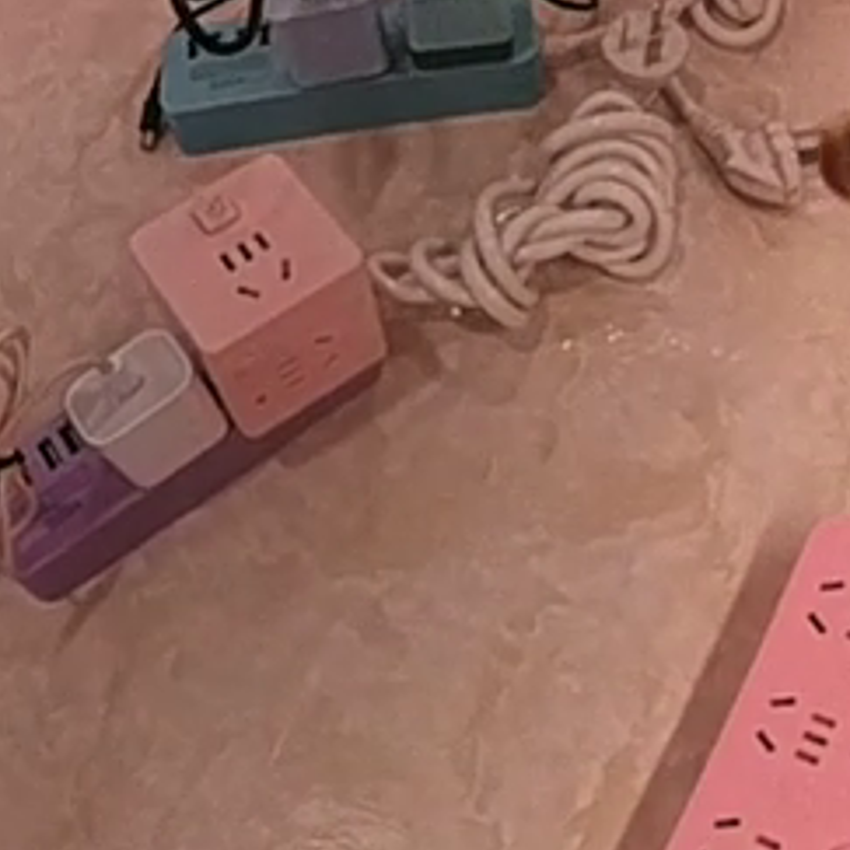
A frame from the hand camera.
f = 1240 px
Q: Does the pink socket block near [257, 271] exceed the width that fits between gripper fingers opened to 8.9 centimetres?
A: No
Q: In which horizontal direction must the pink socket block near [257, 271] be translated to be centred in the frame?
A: Right
